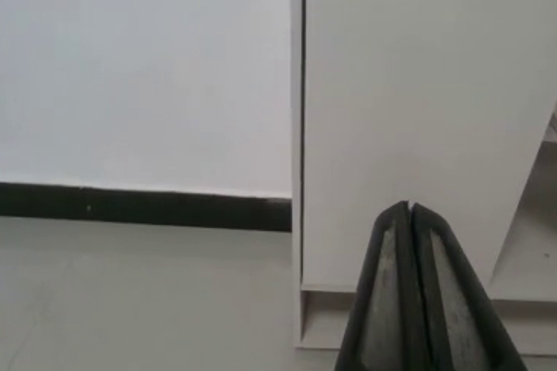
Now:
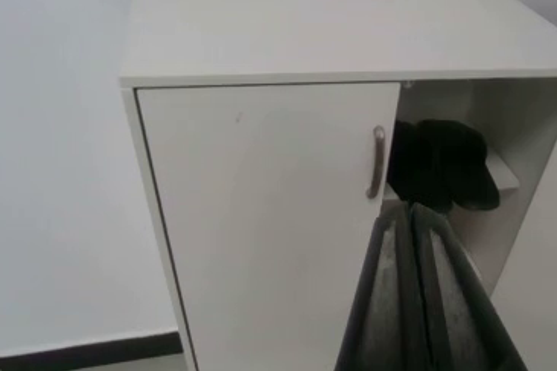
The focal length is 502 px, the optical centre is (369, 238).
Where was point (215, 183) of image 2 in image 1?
out of view
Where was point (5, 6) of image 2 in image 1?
out of view
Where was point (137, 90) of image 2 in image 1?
out of view
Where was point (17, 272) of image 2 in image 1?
[116, 70]
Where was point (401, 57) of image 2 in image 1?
out of view
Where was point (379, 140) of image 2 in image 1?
out of view
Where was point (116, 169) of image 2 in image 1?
out of view
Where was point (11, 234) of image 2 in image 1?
[116, 10]
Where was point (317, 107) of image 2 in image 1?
out of view
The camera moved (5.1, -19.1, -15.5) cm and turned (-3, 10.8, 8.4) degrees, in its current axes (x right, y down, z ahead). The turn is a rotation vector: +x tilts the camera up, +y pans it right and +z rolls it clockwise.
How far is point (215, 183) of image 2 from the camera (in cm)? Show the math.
In image 1: out of view, so can't triangulate
Estimated depth ≈ 34.4 cm
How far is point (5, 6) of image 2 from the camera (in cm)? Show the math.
In image 1: out of view, so can't triangulate
Estimated depth ≈ 41.9 cm
